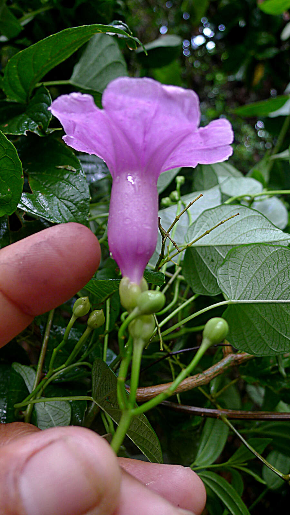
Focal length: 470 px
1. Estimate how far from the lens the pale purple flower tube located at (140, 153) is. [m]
0.114 m.
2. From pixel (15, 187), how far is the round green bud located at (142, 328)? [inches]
2.5 in.
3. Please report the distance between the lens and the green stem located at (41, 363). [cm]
14.8 cm.
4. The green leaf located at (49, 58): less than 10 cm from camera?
No.
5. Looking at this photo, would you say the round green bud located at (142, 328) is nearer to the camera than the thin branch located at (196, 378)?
Yes.
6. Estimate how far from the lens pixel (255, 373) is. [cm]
16.9 cm.
